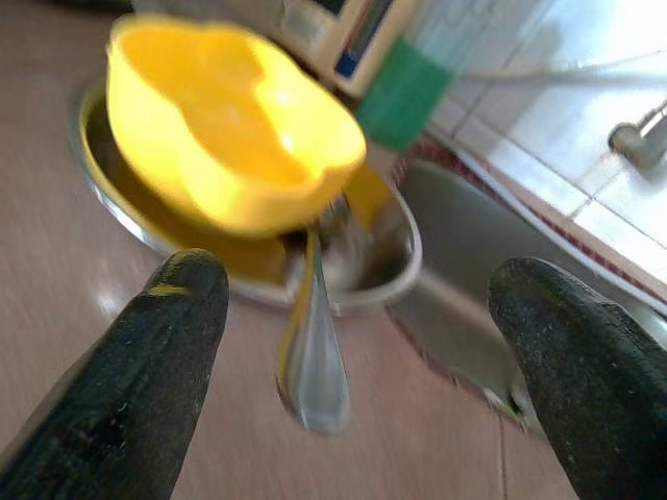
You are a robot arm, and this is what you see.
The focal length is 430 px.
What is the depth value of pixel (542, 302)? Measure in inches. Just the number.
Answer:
3.3
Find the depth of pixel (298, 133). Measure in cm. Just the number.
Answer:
22.0
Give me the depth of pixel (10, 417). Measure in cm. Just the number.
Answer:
10.5
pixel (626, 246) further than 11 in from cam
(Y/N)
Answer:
Y
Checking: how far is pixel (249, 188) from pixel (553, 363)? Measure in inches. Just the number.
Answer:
3.6
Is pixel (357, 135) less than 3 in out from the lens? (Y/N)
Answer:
N
